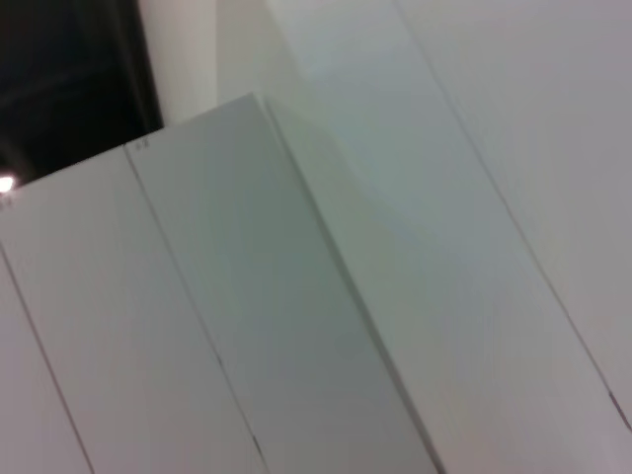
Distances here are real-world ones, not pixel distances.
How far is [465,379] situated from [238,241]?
2.168 feet

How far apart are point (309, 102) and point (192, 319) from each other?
62.0cm

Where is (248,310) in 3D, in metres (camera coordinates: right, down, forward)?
(-0.177, 0.169, 1.425)

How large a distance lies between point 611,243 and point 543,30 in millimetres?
202

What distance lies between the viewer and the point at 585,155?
21.00 inches

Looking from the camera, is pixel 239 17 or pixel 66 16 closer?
pixel 239 17

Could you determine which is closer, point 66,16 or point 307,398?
point 307,398

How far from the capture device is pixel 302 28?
0.94 meters

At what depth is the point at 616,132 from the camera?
493mm

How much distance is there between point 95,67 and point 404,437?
8.559ft

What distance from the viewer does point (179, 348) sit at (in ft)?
4.63

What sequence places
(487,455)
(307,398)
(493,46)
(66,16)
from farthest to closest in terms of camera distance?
(66,16) > (307,398) > (487,455) > (493,46)

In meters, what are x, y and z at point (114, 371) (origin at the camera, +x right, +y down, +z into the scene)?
(-0.486, 0.308, 1.403)

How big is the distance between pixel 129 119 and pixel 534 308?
9.453 ft

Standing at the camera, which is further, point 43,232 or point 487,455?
point 43,232

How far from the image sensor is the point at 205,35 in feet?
4.82

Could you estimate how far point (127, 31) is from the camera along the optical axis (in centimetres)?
231.3

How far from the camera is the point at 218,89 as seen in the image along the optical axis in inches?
62.04

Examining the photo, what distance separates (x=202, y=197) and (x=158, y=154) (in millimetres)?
147

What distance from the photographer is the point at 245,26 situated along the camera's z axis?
1193 millimetres

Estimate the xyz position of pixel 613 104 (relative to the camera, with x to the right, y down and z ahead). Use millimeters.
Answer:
(233, -108, 483)

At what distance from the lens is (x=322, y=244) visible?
1439 millimetres

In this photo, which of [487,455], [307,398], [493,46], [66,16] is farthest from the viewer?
[66,16]
